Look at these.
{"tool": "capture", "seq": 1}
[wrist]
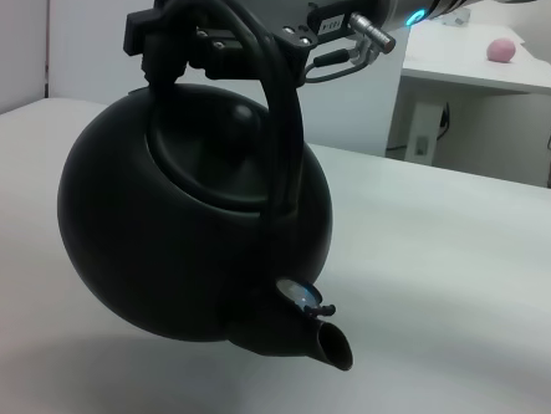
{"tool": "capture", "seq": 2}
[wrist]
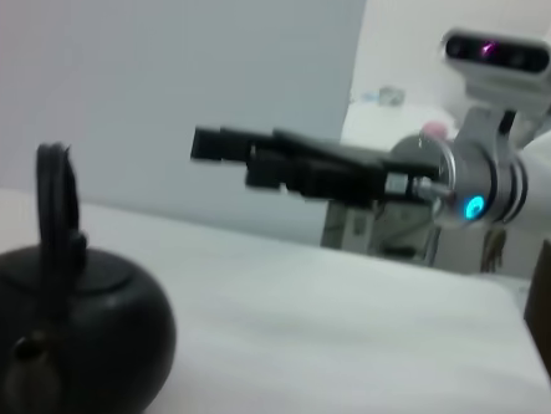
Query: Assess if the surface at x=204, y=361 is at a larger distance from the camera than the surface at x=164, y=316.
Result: yes
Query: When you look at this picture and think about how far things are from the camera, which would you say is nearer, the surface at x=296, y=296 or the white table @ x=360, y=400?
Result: the white table @ x=360, y=400
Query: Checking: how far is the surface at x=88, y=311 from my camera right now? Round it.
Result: 38 centimetres
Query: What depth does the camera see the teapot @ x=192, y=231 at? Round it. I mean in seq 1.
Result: 31 centimetres
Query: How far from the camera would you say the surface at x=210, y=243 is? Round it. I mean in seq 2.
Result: 79 centimetres
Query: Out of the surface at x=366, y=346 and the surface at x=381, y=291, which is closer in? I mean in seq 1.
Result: the surface at x=366, y=346
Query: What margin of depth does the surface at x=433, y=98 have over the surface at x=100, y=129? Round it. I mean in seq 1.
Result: 145 centimetres
